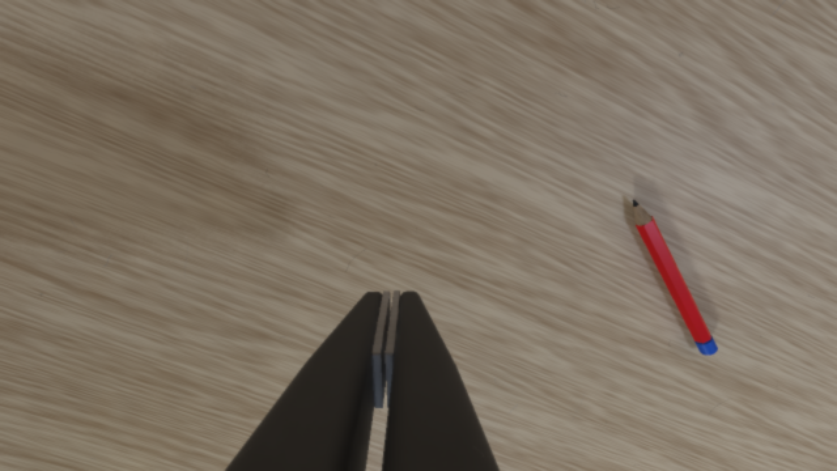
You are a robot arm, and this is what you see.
In the plane at right angles to the fingers, the tool must move to align with point [71, 28] by 0.129 m left and 0.092 m up.
The gripper's vertical error to point [752, 191], expressed in its own frame, is 0.025 m up.
The lateral shift required before the jaws line up with the pencil near [674, 280] is 0.131 m right.
